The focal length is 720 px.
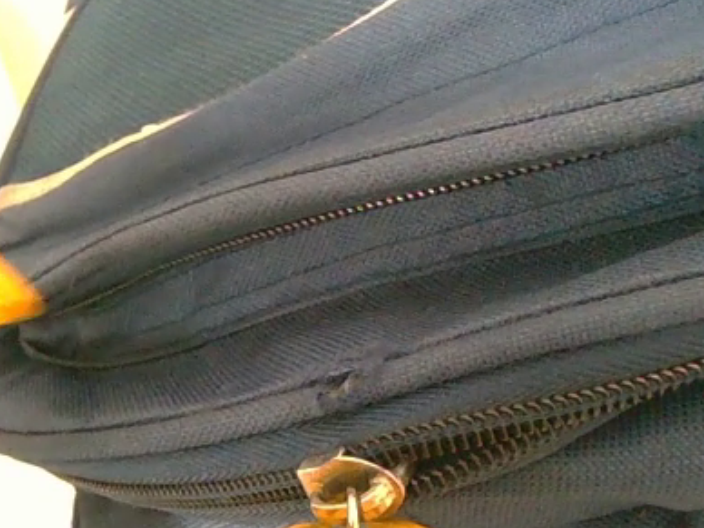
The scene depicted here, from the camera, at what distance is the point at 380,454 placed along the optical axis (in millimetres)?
93

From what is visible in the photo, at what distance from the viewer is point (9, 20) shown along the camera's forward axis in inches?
18.38

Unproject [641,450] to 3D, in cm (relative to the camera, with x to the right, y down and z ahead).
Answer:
(4.1, 2.6, 9.9)

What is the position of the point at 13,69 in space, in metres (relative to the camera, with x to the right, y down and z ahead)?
(-0.212, -0.121, 0.450)

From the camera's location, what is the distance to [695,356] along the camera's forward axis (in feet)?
0.30

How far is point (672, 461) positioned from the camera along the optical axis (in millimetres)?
99

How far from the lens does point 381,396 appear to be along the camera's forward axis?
9.4 centimetres

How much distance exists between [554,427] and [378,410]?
23 mm

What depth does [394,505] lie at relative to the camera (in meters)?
0.09

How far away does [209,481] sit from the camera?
0.341ft

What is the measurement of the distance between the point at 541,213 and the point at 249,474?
0.05 meters

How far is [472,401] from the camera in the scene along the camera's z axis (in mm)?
91

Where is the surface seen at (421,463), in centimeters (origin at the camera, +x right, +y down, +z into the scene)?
(0.9, 2.7, 9.4)

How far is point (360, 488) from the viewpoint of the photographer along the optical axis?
88 mm

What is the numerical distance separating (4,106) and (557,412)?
41.9cm
